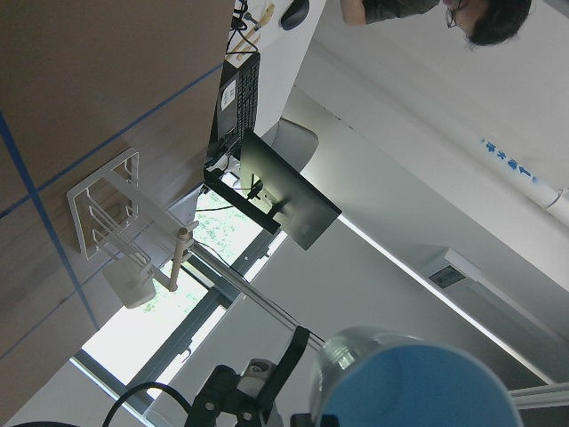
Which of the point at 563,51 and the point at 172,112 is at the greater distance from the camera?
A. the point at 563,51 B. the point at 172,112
A. the point at 563,51
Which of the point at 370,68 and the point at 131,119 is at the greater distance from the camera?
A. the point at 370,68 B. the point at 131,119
A. the point at 370,68
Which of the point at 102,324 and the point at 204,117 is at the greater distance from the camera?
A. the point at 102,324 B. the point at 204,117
A. the point at 102,324
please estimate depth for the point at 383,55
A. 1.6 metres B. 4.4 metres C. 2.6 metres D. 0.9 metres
C. 2.6 metres
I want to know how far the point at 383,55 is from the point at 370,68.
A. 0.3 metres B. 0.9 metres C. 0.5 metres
A. 0.3 metres
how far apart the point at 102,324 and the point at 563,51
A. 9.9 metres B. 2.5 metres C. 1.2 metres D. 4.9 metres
B. 2.5 metres
